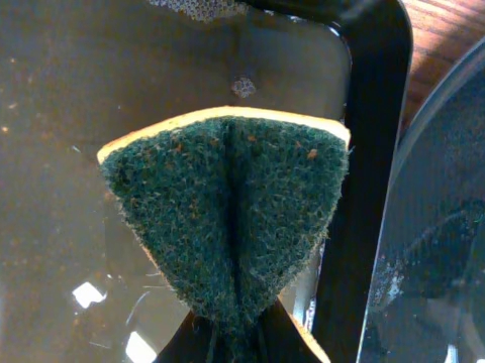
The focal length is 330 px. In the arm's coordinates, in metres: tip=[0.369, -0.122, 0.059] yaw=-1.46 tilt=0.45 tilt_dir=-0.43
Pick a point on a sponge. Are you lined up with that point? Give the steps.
Sponge: pixel (229, 213)
Spot straight below the gripper: (234, 298)
Offset right in the picture ~ -0.006 m
Offset up in the picture ~ 0.029 m
Picture right, in the arm's axes = (cos(yaw), sin(yaw)) = (cos(-1.46), sin(-1.46)) = (0.111, -0.994)
Picture up, in the arm's axes = (-sin(yaw), cos(yaw)) = (0.994, 0.111)
Move = offset right * picture right + offset up * picture up = -0.006 * (0.111, -0.994) + 0.029 * (0.994, 0.111) = (0.028, 0.009) m
New position = tip + move = (0.369, -0.122) + (0.028, 0.009) = (0.397, -0.113) m
Distance to move = sqrt(0.028**2 + 0.009**2) = 0.029 m
Lined up (within 0.02 m)? 0.029 >= 0.02, so no
